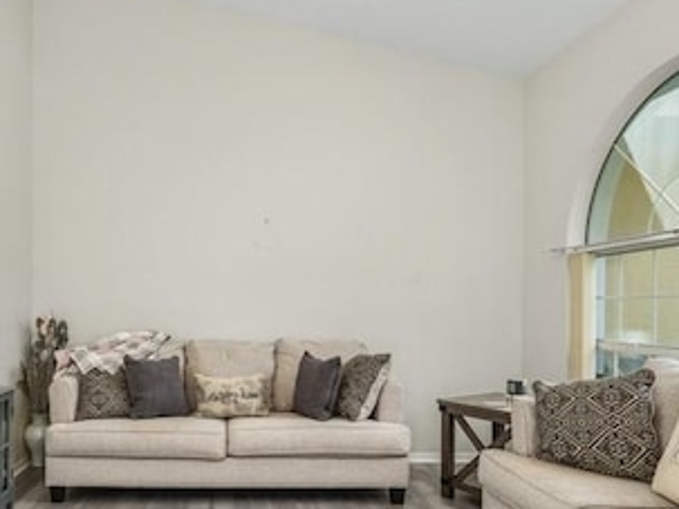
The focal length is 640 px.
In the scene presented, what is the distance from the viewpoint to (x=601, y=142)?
434cm

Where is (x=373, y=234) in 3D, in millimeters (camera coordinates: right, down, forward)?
(222, -139, 5073)

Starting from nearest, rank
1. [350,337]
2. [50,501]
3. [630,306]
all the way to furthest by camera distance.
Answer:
[50,501] < [630,306] < [350,337]

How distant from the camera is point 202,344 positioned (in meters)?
4.53

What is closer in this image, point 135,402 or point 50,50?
point 135,402

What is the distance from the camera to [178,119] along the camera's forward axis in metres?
4.89

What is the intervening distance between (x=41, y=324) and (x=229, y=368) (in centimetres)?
146

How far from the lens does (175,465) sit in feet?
12.1

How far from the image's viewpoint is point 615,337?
4315mm

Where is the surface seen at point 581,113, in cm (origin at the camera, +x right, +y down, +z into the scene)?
(151, -89, 452)

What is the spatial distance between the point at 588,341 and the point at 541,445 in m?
1.43

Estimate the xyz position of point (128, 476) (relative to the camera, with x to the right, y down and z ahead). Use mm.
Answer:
(-1287, 1356, 3625)

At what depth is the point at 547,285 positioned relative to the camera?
485 centimetres

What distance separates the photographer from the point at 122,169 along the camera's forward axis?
15.7 ft

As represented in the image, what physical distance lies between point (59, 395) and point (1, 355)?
52 cm

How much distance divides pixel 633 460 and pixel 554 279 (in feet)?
6.83

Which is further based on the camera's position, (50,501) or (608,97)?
(608,97)

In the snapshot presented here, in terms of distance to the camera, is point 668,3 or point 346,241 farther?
point 346,241

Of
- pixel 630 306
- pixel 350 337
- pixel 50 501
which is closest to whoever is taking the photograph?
pixel 50 501

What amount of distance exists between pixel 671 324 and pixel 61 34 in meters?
4.58

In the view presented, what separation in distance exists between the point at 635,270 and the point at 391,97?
214 cm

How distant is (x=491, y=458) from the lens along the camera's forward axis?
126 inches

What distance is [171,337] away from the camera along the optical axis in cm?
467
